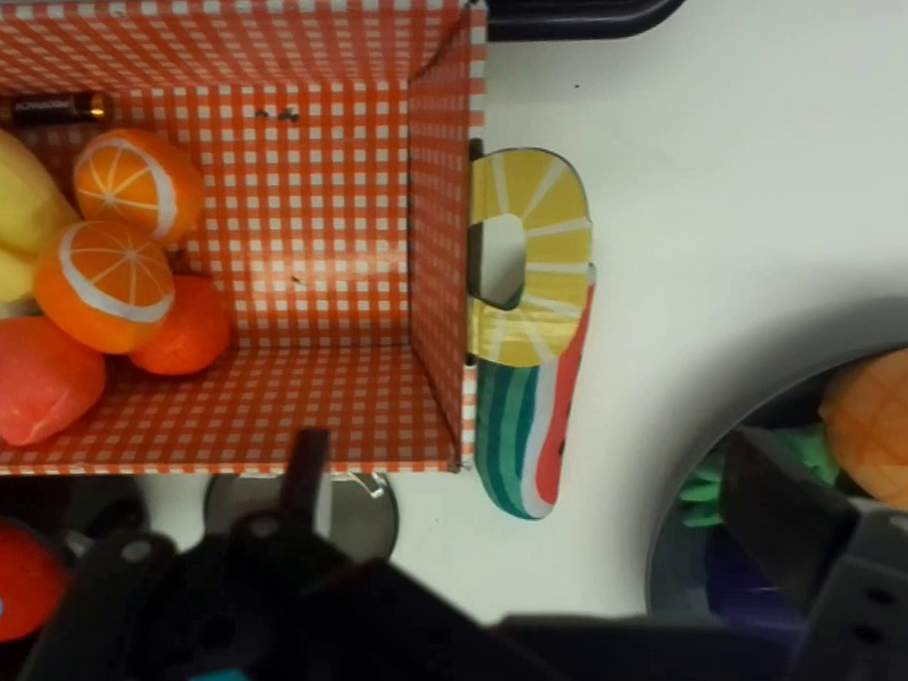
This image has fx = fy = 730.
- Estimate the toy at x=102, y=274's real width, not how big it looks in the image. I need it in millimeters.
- about 54 mm
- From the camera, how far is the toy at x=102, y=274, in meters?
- about 0.291 m
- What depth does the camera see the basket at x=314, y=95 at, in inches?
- about 13.5 in
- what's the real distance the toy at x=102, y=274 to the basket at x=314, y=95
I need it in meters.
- about 0.131 m
